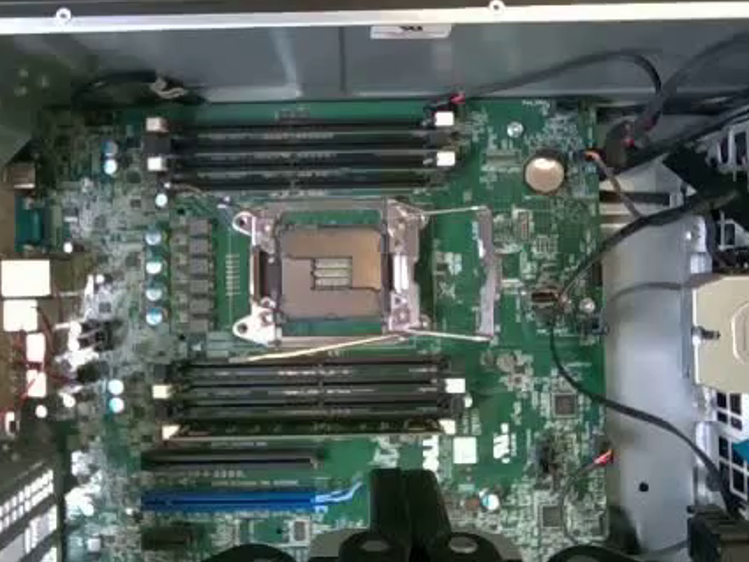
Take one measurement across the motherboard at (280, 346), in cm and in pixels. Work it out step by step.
True size ≈ 29.0 cm
Edges: (46, 364), (599, 323)
Size in pixels = √((599 - 46)² + (364 - 323)²) = 555 px
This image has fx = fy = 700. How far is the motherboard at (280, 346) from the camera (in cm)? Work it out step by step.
Depth = focal length · true size / size in pixels = 700 · 29.0 / 555 = 36.6 cm
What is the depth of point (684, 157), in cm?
37.2
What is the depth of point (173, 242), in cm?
36.7
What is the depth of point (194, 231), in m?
0.36
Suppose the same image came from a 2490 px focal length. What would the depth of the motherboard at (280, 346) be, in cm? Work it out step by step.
Depth = focal length · true size / size in pixels = 2490 · 29.0 / 555 = 130.1 cm
